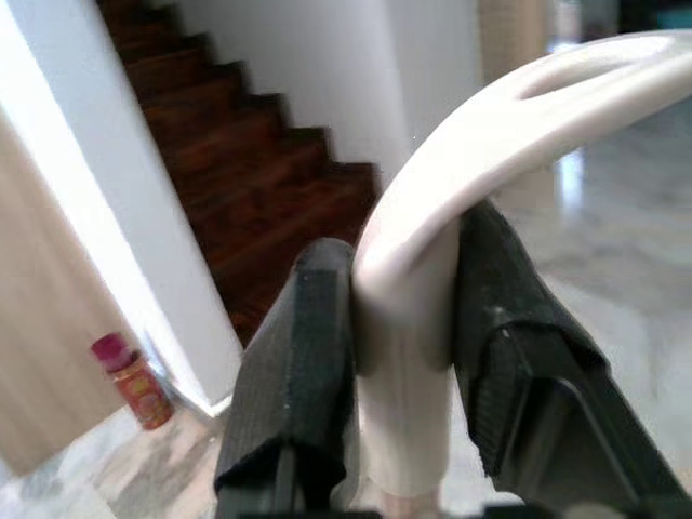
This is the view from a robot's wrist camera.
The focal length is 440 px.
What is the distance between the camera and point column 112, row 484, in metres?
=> 1.126 metres
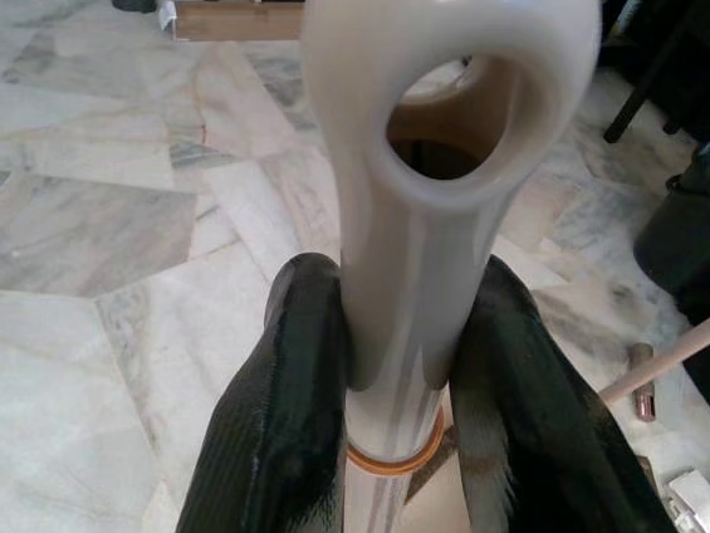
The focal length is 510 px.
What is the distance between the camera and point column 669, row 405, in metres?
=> 0.979 metres
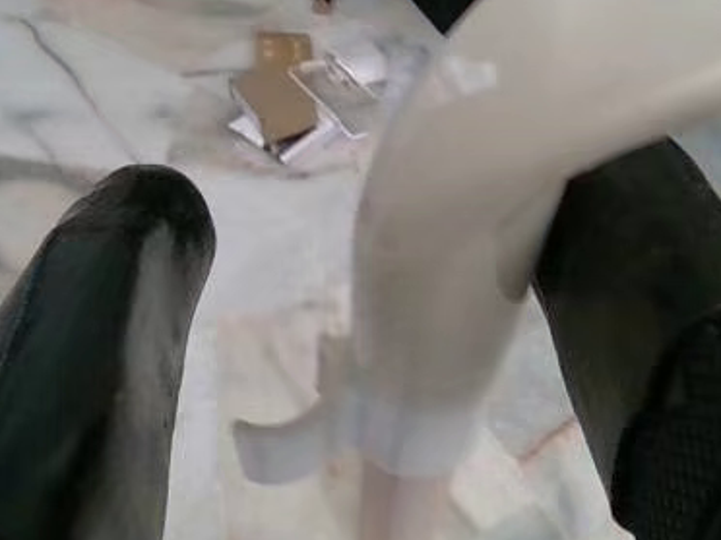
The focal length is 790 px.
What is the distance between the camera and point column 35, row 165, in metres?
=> 1.032 metres
